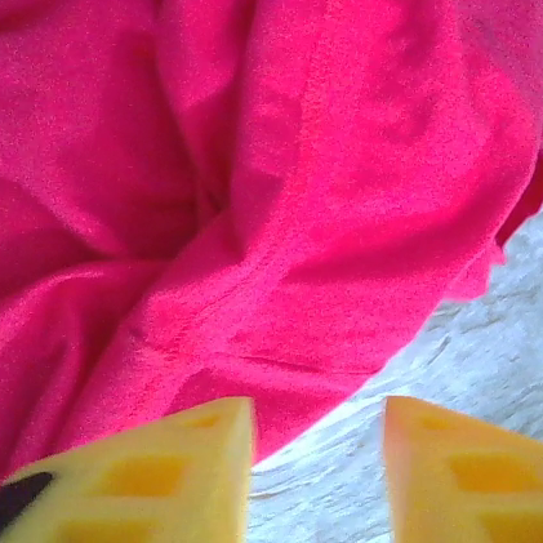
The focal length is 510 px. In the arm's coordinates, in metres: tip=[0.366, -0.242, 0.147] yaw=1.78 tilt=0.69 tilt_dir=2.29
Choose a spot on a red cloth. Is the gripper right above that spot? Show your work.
Red cloth: at (249, 245)
Going straight down, the gripper lands at: (131, 294)
Error right in the image: about 0.027 m
Error up in the image: about 0.022 m
Image right, in the arm's axes = (cos(yaw), sin(yaw)) = (cos(1.78), sin(1.78)) = (-0.208, 0.978)
Image up, in the arm's axes = (-sin(yaw), cos(yaw)) = (-0.978, -0.208)
Move = error right * image right + error up * image up = 0.027 * (-0.208, 0.978) + 0.022 * (-0.978, -0.208) = (-0.027, 0.022) m
Goal = tip + move = (0.366, -0.242) + (-0.027, 0.022) = (0.339, -0.220) m
Length of the move = sqrt((-0.027)^2 + 0.022^2) = 0.035 m
Lined up (within 0.02 m)? 0.035 >= 0.02, so no
